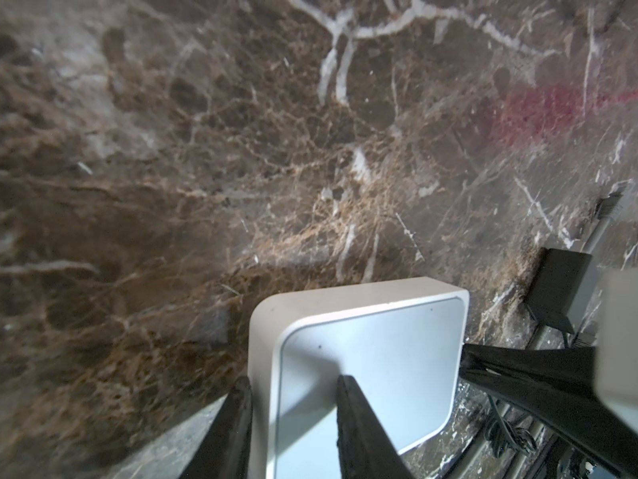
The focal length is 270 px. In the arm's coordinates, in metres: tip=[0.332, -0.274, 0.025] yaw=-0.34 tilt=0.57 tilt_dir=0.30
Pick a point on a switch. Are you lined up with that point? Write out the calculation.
Switch: pixel (366, 373)
Spot straight below the gripper: (291, 394)
Gap right in the picture ≈ 0.028 m
Gap up in the picture ≈ 0.002 m
Picture right, in the arm's axes = (cos(yaw), sin(yaw)) = (cos(-0.34), sin(-0.34)) = (0.943, -0.333)
Picture up, in the arm's axes = (-sin(yaw), cos(yaw)) = (0.333, 0.943)
Move = gap right × picture right + gap up × picture up = 0.028 × (0.943, -0.333) + 0.002 × (0.333, 0.943) = (0.027, -0.007) m
Goal = tip + move = (0.332, -0.274) + (0.027, -0.007) = (0.359, -0.281) m
Distance to move = √(0.027² + (-0.007)²) = 0.028 m
Lined up (within 0.02 m)? 0.028 ≥ 0.02, so no
